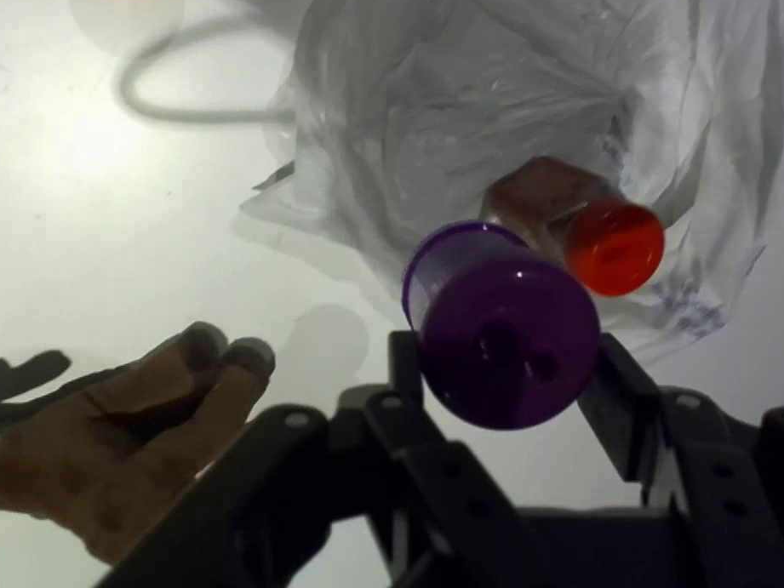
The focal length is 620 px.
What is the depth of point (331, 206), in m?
0.297
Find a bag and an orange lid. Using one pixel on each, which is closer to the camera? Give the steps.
Bag: at (638, 76), depth ≈ 35.8 cm
Orange lid: at (615, 237), depth ≈ 27.5 cm
Compare the depths: 27.5 < 35.8
Closer to the camera: orange lid
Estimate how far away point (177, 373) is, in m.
0.347
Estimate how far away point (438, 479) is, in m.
0.094
